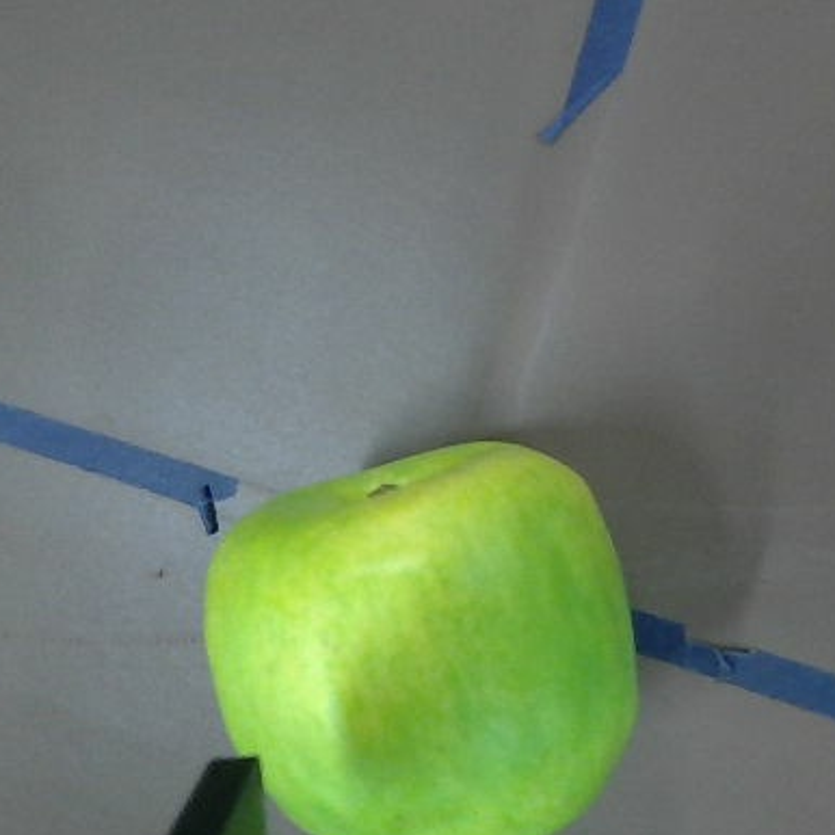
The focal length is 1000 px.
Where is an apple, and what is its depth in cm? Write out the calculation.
Location: (420, 630)
Endpoints: (226, 723), (627, 606)
Apparent size = sqrt((627 - 226)^2 + (723 - 606)^2) = 418 px
Physical size ≈ 7.1 cm
Depth = focal length * physical size / apparent size = 1000 * 7.1 / 418 = 17.0 cm
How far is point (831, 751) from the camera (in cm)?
21.0
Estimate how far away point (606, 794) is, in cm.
22.1
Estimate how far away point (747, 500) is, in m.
0.21
